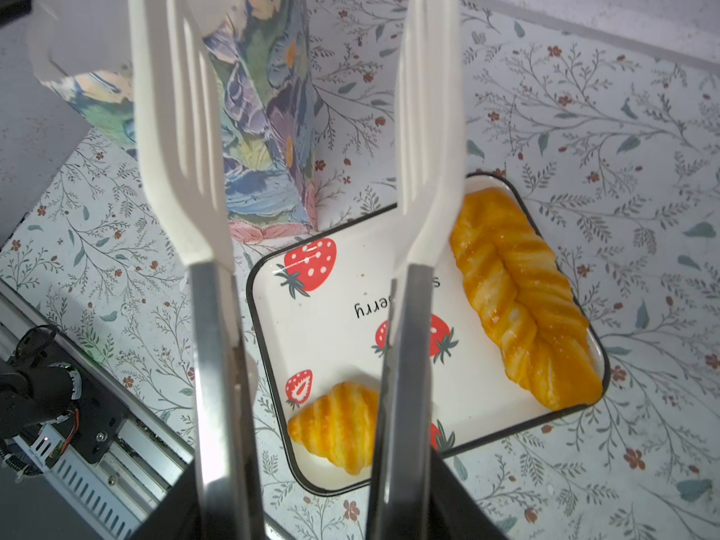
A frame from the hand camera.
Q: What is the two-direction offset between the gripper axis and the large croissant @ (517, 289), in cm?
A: right by 21.9 / down by 8.4
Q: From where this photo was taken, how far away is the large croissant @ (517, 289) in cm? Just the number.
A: 32.7
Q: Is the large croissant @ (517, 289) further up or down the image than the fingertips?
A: Up.
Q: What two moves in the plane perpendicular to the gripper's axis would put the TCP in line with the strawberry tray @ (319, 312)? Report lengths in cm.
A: right by 0.6 / down by 13.4
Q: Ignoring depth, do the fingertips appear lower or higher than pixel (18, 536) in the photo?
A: Higher.
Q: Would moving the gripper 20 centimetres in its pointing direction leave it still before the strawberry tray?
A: Yes.
